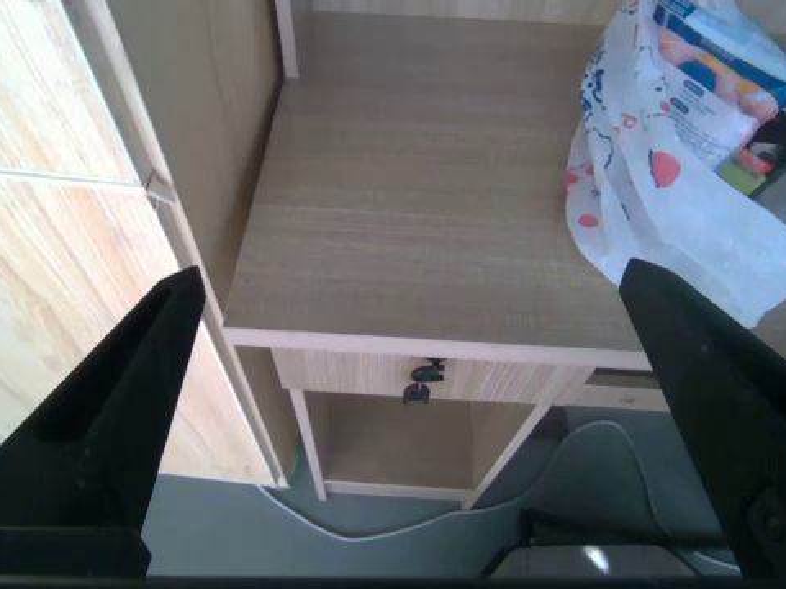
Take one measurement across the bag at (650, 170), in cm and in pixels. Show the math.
Physical span ≈ 24.6 cm
Edges: (585, 77), (757, 321)
Span in the image = √((757 - 585)² + (321 - 77)²) = 299 px
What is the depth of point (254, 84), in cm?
50.0
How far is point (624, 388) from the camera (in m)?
0.488
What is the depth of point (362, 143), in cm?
51.9
